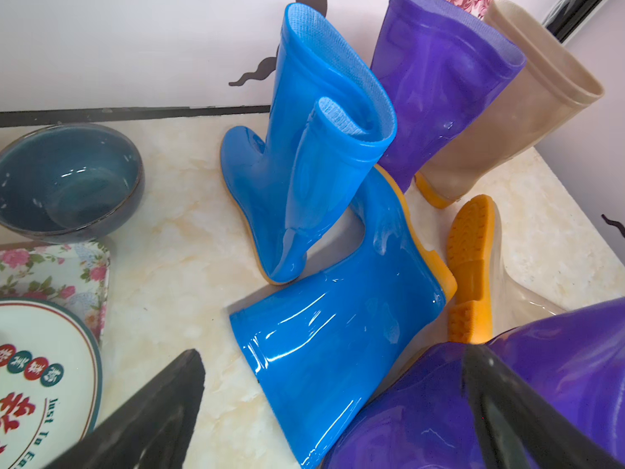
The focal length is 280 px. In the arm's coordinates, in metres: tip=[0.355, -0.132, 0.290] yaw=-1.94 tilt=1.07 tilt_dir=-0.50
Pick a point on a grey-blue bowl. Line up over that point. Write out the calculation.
Grey-blue bowl: at (62, 186)
Going straight down, the gripper lands at: (271, 392)
Error right in the image ≈ -0.277 m
Error up in the image ≈ 0.196 m
Image right, in the arm's axes = (cos(yaw), sin(yaw)) = (cos(-1.94), sin(-1.94)) = (-0.361, -0.933)
Image up, in the arm's axes = (-sin(yaw), cos(yaw)) = (0.933, -0.361)
Move = error right × image right + error up × image up = -0.277 × (-0.361, -0.933) + 0.196 × (0.933, -0.361) = (0.283, 0.188) m
Target = tip + move = (0.355, -0.132) + (0.283, 0.188) = (0.638, 0.056) m
Length of the move = √(0.283² + 0.188²) = 0.340 m
Lined up already (within 0.02 m)? 0.340 ≥ 0.02, so no
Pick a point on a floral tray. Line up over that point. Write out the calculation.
Floral tray: at (56, 273)
Going straight down, the gripper lands at: (271, 392)
Error right in the image ≈ -0.250 m
Error up in the image ≈ 0.103 m
Image right, in the arm's axes = (cos(yaw), sin(yaw)) = (cos(-1.94), sin(-1.94)) = (-0.361, -0.933)
Image up, in the arm's axes = (-sin(yaw), cos(yaw)) = (0.933, -0.361)
Move = error right × image right + error up × image up = -0.250 × (-0.361, -0.933) + 0.103 × (0.933, -0.361) = (0.186, 0.196) m
Target = tip + move = (0.355, -0.132) + (0.186, 0.196) = (0.541, 0.064) m
Length of the move = √(0.186² + 0.196²) = 0.270 m
Lined up already (within 0.02 m)? 0.270 ≥ 0.02, so no
